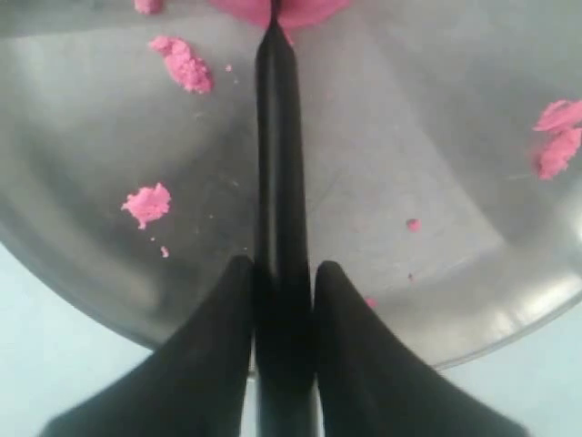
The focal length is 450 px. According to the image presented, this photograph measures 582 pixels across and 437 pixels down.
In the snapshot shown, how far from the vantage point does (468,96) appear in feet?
0.50

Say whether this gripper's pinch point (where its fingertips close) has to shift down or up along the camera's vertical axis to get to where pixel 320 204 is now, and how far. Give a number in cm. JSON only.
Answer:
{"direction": "up", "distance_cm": 3.0}

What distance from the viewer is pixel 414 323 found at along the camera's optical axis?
165 mm

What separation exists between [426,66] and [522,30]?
0.110 feet

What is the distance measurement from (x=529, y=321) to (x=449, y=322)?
2.9cm

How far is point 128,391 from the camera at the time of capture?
6.8cm

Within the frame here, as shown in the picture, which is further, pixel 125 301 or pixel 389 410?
pixel 125 301

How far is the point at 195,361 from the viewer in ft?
0.26

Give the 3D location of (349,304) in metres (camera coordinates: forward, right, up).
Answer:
(0.104, 0.014, -0.025)

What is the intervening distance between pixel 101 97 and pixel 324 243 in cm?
8.7

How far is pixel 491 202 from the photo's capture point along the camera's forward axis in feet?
0.53

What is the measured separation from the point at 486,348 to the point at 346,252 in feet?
0.21

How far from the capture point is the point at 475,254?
0.16m

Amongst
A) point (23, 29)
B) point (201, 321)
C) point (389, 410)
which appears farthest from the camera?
point (23, 29)

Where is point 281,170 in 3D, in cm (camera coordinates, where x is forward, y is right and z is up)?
(12.6, -0.2, 0.8)

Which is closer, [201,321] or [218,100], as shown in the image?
[201,321]

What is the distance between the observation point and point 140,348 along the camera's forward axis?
0.544 ft

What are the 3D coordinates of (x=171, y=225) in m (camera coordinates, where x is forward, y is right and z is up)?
(0.150, -0.040, -0.009)

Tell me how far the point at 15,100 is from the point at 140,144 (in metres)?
0.04

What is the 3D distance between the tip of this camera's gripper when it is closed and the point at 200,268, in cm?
4.6

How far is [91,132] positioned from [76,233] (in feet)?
0.11

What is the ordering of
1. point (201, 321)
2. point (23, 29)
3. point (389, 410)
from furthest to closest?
1. point (23, 29)
2. point (201, 321)
3. point (389, 410)

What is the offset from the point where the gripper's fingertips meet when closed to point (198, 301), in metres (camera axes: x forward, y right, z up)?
(0.034, -0.031, -0.004)

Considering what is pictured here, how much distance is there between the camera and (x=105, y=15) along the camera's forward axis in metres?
0.14

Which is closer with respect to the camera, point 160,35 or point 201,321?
point 201,321

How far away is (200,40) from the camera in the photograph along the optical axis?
0.14m

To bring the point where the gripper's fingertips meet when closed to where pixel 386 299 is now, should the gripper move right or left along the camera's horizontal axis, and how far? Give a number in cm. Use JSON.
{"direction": "right", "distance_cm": 3.5}
